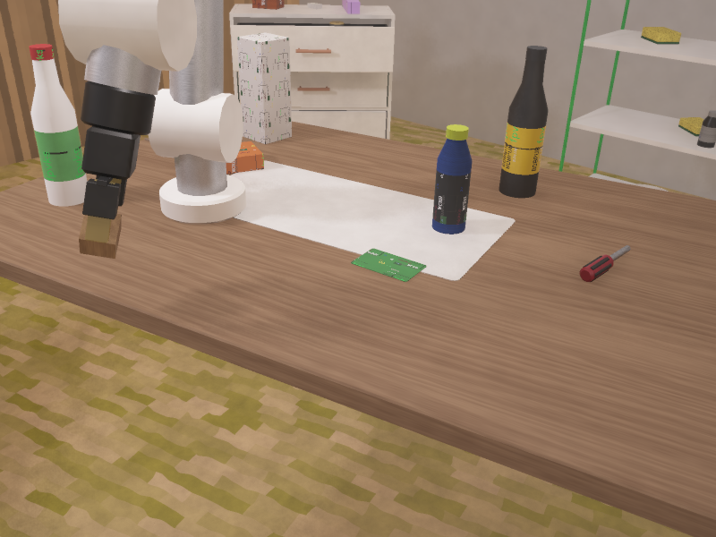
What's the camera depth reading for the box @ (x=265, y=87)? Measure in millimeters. about 1288mm
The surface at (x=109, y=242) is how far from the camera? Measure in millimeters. about 754mm
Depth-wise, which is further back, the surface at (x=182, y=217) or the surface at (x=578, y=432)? the surface at (x=182, y=217)
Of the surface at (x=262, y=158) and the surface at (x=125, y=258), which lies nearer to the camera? the surface at (x=125, y=258)
